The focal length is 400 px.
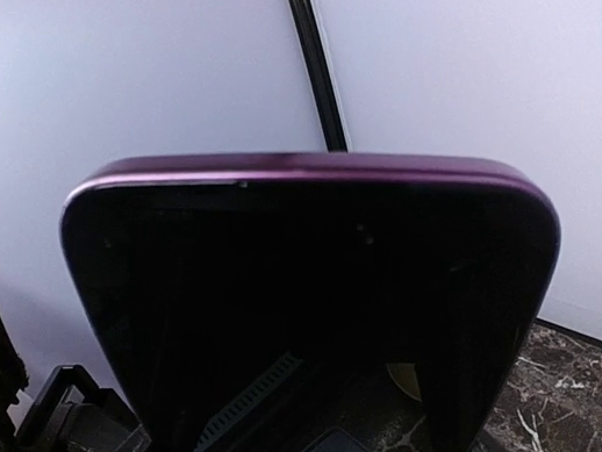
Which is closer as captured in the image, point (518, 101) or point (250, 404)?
point (250, 404)

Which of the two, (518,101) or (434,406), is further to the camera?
(518,101)

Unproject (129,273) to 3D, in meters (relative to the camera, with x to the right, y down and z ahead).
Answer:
(-0.024, 0.007, 0.052)

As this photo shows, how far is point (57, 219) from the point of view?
20.85 inches

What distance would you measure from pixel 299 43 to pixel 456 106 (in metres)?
0.345

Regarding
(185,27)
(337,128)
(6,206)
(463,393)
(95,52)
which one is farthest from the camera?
(337,128)

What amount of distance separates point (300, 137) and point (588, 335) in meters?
0.638

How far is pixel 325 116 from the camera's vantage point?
2.580 feet

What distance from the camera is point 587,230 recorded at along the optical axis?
459 mm

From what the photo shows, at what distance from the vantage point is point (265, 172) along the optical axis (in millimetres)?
45

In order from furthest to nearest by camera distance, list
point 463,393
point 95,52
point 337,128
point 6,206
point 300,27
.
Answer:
point 337,128, point 300,27, point 95,52, point 6,206, point 463,393

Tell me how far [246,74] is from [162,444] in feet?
2.266

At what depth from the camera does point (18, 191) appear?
1.588 ft

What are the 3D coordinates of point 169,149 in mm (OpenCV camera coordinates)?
(-217, -127, 626)

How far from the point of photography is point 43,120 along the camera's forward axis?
19.27 inches

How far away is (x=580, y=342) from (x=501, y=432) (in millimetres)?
209

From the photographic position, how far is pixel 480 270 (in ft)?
0.158

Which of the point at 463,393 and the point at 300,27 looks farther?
the point at 300,27

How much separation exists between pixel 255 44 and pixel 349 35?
0.172m

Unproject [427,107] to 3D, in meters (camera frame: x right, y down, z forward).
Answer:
(0.204, -0.194, 0.608)

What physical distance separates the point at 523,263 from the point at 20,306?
2.181 feet

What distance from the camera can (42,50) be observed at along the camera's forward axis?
0.464 meters

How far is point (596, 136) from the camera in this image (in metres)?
0.402
